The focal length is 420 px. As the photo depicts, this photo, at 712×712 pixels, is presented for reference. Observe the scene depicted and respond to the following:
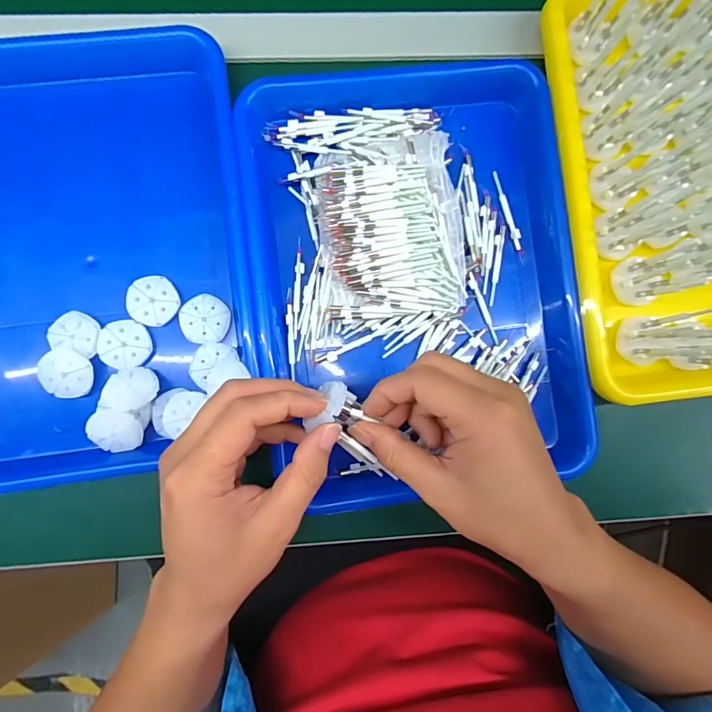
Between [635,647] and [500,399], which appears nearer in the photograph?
[500,399]

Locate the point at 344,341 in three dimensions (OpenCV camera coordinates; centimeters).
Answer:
(-0.9, -1.2, 34.2)

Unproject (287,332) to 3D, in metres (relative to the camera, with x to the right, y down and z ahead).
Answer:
(-0.055, -0.019, 0.339)

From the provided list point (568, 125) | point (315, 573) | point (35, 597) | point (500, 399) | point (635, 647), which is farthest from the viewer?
point (35, 597)

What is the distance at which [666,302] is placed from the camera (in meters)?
0.394

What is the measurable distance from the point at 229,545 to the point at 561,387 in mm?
276

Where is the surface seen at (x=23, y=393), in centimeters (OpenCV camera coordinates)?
(-25.3, 2.9, 32.4)

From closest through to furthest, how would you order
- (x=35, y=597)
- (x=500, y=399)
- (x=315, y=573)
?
(x=500, y=399) < (x=315, y=573) < (x=35, y=597)

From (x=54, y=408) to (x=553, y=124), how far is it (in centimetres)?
44.6

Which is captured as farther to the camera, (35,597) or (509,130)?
(35,597)

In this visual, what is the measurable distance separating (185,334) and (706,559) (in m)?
0.766

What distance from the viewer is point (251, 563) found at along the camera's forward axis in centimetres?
24.3

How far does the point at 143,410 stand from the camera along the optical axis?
1.065ft

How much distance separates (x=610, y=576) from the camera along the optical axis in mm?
259

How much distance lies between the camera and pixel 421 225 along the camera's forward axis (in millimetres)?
313

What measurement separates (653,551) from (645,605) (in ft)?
1.213

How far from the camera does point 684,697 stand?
0.289 metres

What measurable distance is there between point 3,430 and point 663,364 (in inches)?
20.64

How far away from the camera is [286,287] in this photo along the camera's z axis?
1.124 feet

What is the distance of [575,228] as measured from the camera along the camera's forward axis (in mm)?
329

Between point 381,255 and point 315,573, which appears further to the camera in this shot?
point 315,573

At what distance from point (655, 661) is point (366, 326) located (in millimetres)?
306

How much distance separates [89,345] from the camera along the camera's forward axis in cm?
32.4
